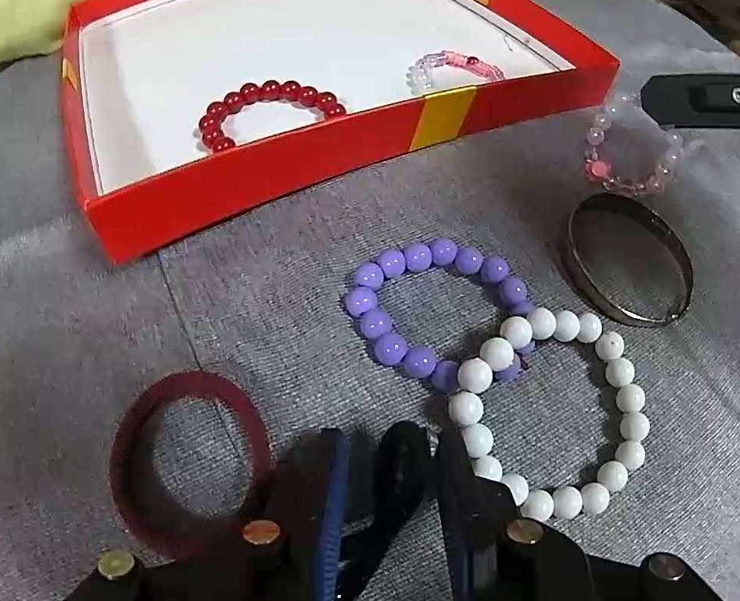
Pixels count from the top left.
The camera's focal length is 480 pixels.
Pixel (327, 434) lies at roughly 4 inches from the camera.
From the lens, the red box at (311, 179) is about 7 inches away.
Of pixel (583, 61) and pixel (79, 442), the lower depth value goes to pixel (79, 442).
The estimated distance from pixel (101, 104) to the red box at (311, 179) is 5 inches.
The straight-line distance between pixel (327, 434) and pixel (583, 61) is 10 inches.
The camera's distance to pixel (116, 178) comes out to 7 inches.
Measured from the camera, the closer of pixel (514, 450) and pixel (42, 41) is pixel (514, 450).
Between pixel (79, 442) and pixel (116, 178), the distance is 4 inches.
